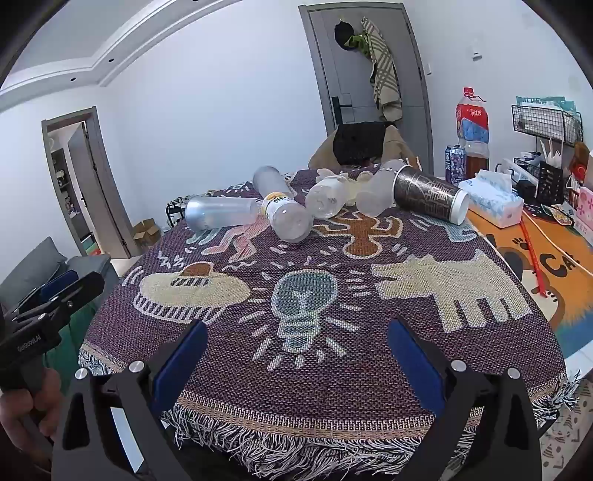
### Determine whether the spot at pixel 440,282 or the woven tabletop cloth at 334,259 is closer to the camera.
spot at pixel 440,282

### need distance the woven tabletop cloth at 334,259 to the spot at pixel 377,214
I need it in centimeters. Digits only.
15.0

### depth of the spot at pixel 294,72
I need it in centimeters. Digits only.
139.0

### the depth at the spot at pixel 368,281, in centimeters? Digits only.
26.3

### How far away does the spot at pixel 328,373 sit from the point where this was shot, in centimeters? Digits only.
17.5

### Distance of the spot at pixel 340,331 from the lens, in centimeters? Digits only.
21.0

